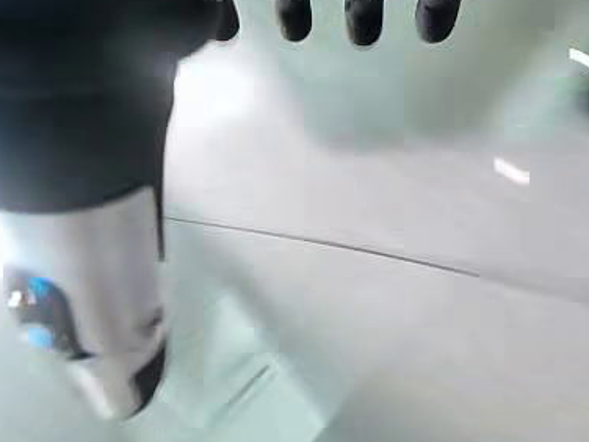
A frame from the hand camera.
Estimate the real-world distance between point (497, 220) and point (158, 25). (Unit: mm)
about 595 millimeters
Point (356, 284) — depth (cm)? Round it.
about 94 centimeters
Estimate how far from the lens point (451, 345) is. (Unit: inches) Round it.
about 32 inches
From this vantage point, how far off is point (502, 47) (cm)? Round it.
about 47 centimeters
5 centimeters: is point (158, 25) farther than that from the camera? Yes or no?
yes
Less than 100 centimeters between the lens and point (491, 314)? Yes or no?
yes
